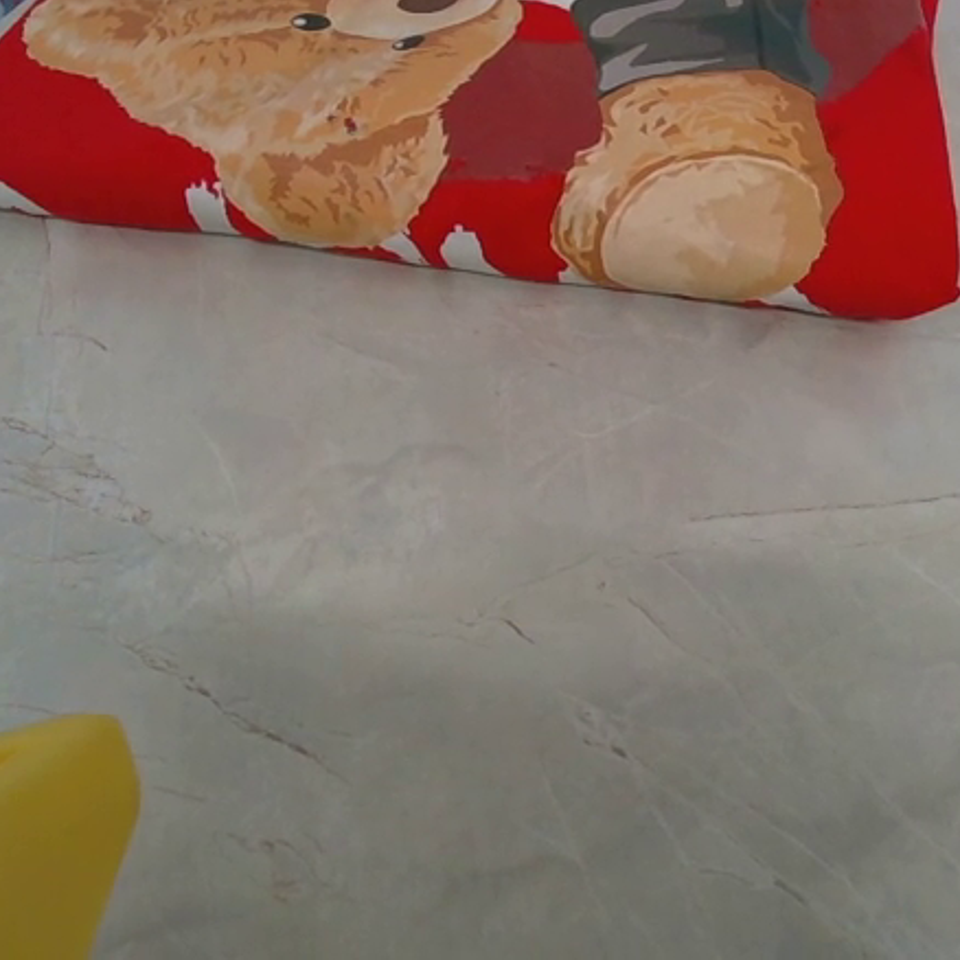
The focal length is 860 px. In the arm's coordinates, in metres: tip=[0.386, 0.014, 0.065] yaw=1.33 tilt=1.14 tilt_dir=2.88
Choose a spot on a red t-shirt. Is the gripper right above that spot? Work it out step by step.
Red t-shirt: at (485, 106)
Spot straight below the gripper: (553, 869)
Gap right in the picture ≈ -0.016 m
Gap up in the picture ≈ 0.152 m
Picture right, in the arm's axes = (cos(yaw), sin(yaw)) = (cos(1.33), sin(1.33)) = (0.238, 0.971)
Picture up, in the arm's axes = (-sin(yaw), cos(yaw)) = (-0.971, 0.238)
Move = gap right × picture right + gap up × picture up = -0.016 × (0.238, 0.971) + 0.152 × (-0.971, 0.238) = (-0.151, 0.021) m
Target = tip + move = (0.386, 0.014) + (-0.151, 0.021) = (0.235, 0.035) m
Distance to move = √((-0.151)² + 0.021²) = 0.152 m
Lined up (within 0.02 m)? 0.152 ≥ 0.02, so no
